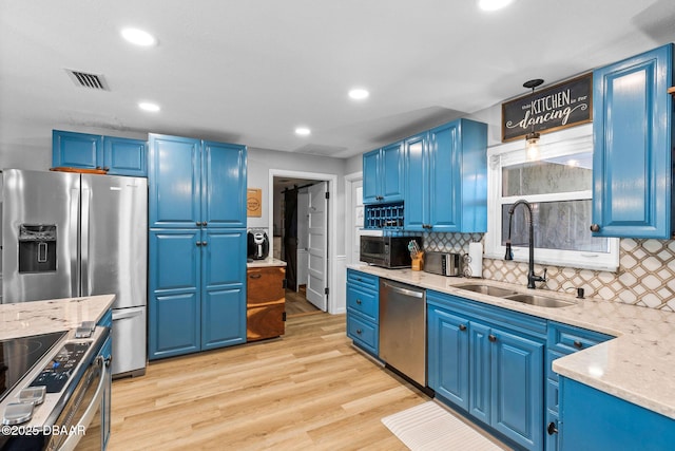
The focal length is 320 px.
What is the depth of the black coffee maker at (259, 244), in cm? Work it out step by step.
Endpoints: (257, 229), (257, 260)
Actual span ≈ 38.1 cm
Apparent span = 260 - 229 = 31 px
Depth = focal length · actual span / apparent span = 320 · 38.1 / 31 = 393.3 cm
